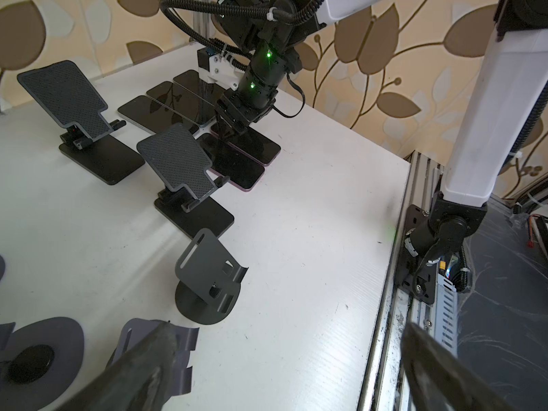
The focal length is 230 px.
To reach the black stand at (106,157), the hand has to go left.
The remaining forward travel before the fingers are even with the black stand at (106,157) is thirty-two centimetres.
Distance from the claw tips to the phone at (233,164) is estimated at thirty-nine centimetres.
